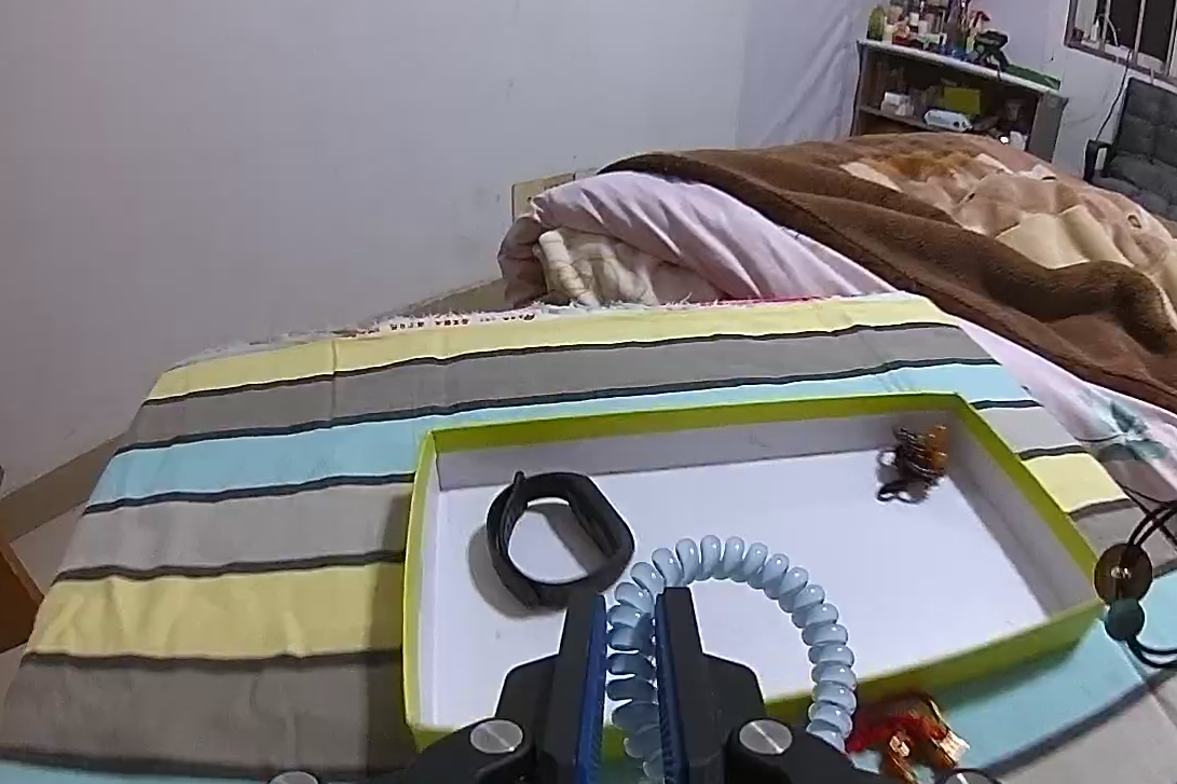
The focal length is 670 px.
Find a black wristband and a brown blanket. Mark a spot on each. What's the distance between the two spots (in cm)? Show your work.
Black wristband: pixel (608, 535), depth ≈ 26.4 cm
Brown blanket: pixel (1052, 262), depth ≈ 65.5 cm
Gap across the image ≈ 56.0 cm
Depth gap = 65.5 - 26.4 = 39.1 cm
Straight-line distance = √(gap across the image² + depth gap²) = √(56.0² + 39.1²) = 68.3 cm
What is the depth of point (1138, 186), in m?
1.665
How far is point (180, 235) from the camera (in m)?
0.927
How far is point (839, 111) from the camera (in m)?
2.151
